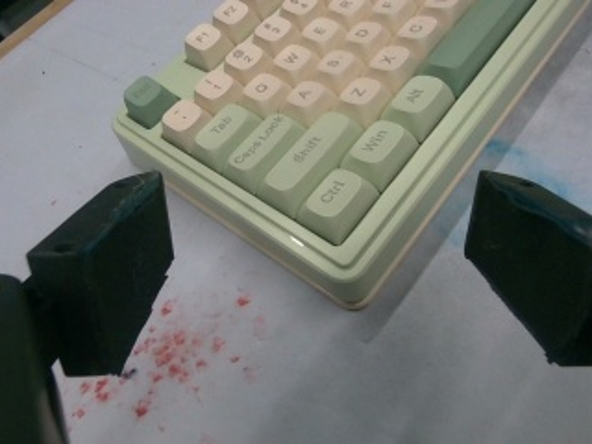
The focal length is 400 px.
[request] Tell me which of point (494, 230) and point (93, 306) is more distant from the lens.
[reply] Point (494, 230)
[request] Can you tell how far point (459, 350) is from the camera? A rough figure will do.
[reply] 118 mm
[request] What's the z-distance of point (470, 252) from the camera? A rough figure will do.
[reply] 101 mm
[request] How much extra distance from the camera does point (8, 56) have compared with point (357, 197)? A rough figure will do.
[reply] 211 mm
[request] Camera-to-point (152, 187) range? A rough figure will do.
[reply] 95 mm
[request] how far between point (470, 252) and point (357, 197)
A rough figure will do.
[reply] 38 mm
